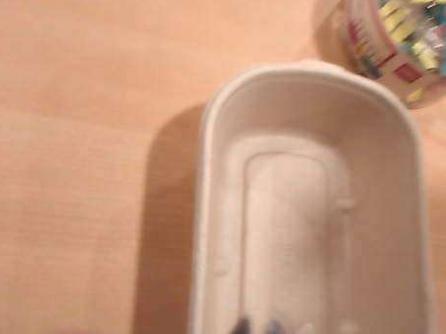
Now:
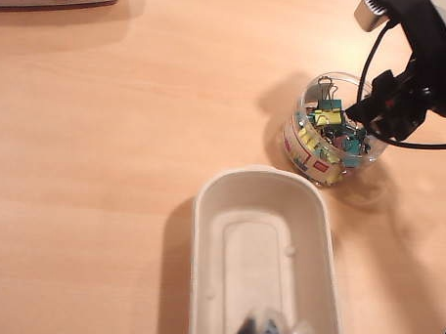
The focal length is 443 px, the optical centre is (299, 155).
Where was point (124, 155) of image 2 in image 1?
[82, 21]
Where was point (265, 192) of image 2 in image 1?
[318, 110]
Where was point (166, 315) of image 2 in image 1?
[147, 300]
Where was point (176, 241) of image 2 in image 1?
[167, 177]
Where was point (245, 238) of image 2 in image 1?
[278, 180]
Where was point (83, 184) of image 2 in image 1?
[7, 65]
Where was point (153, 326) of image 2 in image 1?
[123, 317]
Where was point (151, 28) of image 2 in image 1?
out of view
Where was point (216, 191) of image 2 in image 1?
[240, 103]
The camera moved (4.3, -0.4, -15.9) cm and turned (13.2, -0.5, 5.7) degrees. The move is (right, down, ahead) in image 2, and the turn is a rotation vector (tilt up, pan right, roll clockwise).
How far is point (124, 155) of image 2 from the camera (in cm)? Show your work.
Match in image 1: (82, 21)
Lens distortion: small
Without the rotation = (82, 21) rotated by (-13.2, 0.5, -5.7) degrees = (88, 148)
Disparity in x = 88 - 124 = -36 px
Pixels from centre = 88 - 299 = -211 px
Depth = (focal length * move right - pixels from centre * move ahead) / disparity = (443 * 4.3 - (-211) * (-15.9)) / (-36) = (1904.9 - 3354.9) / (-36) = -1450 / (-36) = 40.3 cm
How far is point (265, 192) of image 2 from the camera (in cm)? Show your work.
Match in image 1: (318, 110)
Lens distortion: small
Without the rotation = (318, 110) rotated by (-13.2, 0.5, -5.7) degrees = (322, 210)
Disparity in x = 322 - 265 = 57 px
Pixels from centre = 322 - 299 = 23 px
Depth = (focal length * move right - pixels from centre * move ahead) / disparity = (443 * 4.3 - 23 * (-15.9)) / 57 = (1904.9 - (-365.7)) / 57 = 2270.6 / 57 = 39.8 cm
